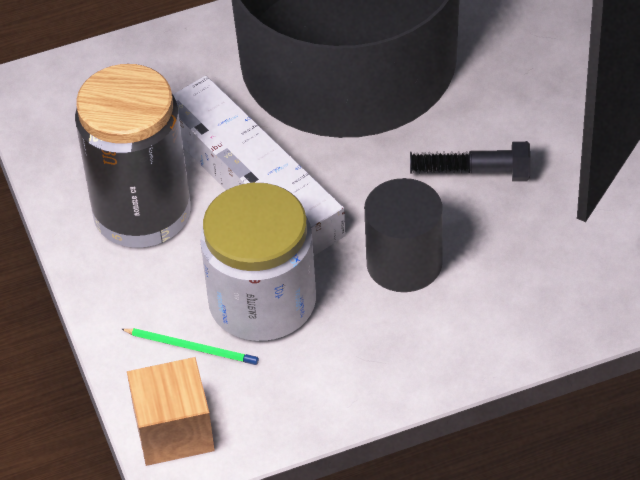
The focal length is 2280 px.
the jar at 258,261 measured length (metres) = 0.13
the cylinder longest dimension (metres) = 0.09
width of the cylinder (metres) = 0.06
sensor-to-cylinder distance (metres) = 1.82
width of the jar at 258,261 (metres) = 0.09
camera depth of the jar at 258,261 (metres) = 1.76
